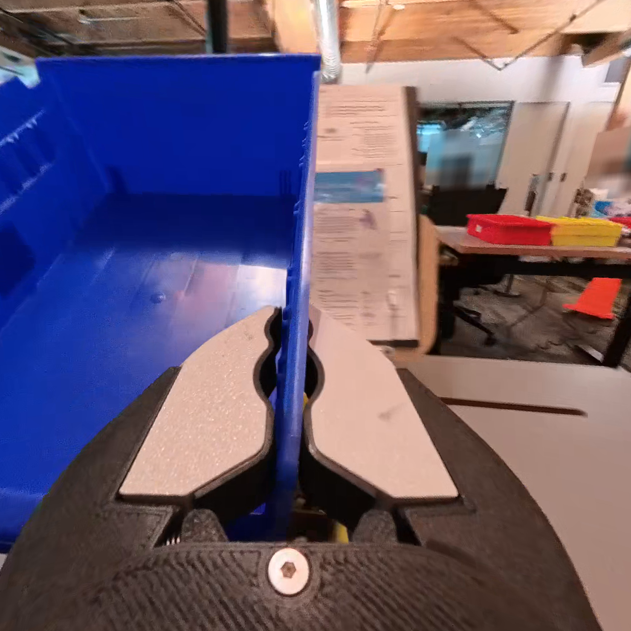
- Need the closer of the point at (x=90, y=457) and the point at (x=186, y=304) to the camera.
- the point at (x=90, y=457)
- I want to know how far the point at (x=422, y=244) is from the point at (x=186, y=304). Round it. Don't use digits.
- forty-two centimetres
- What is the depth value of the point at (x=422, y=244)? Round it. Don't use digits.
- fifty-five centimetres
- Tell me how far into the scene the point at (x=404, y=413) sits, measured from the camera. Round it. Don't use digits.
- eight centimetres
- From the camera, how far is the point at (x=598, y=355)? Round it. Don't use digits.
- two hundred thirty-three centimetres
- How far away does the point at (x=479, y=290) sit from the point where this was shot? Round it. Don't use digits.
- three hundred seventy-four centimetres
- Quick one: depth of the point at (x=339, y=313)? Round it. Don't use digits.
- fifty-three centimetres
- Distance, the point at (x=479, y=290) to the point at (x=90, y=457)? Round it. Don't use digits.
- four hundred seven centimetres
